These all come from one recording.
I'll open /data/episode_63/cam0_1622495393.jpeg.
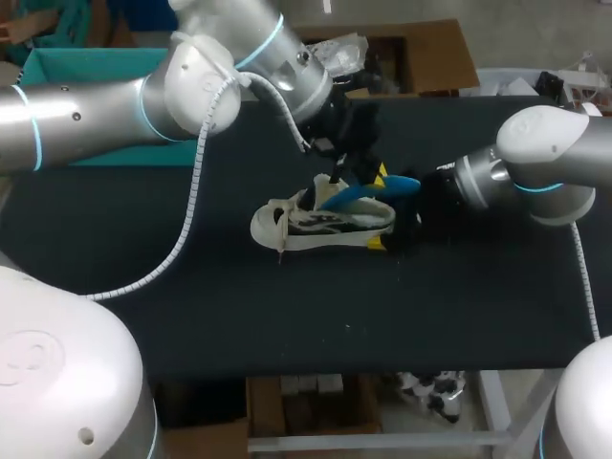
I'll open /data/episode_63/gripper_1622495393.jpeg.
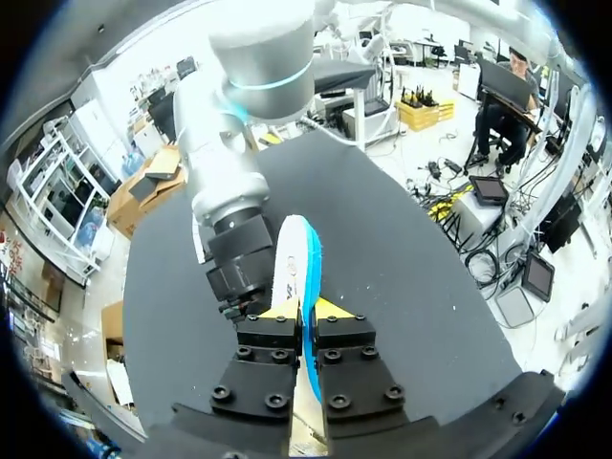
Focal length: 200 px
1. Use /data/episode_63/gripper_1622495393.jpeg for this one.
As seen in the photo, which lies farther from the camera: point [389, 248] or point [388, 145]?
point [388, 145]
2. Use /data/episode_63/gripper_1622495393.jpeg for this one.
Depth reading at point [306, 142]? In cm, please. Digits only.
49
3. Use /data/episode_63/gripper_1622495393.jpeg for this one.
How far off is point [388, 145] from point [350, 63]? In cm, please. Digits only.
82
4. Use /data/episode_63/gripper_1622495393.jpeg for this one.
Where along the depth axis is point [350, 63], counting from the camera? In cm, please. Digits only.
107
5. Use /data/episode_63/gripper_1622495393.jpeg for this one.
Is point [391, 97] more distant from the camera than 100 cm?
Yes
